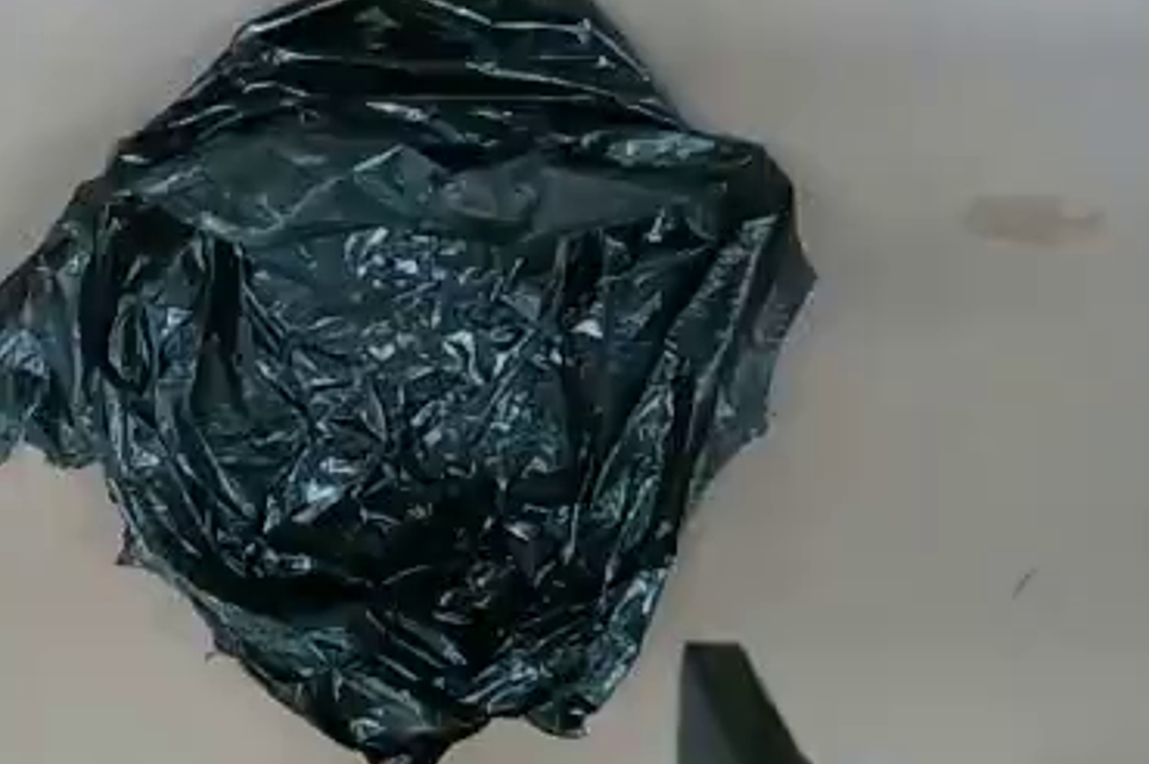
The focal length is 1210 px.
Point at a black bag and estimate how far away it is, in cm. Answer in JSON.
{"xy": [408, 324], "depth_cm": 59.7}
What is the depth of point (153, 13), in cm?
56.2
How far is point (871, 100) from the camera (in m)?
0.58
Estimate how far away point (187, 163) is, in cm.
48.2
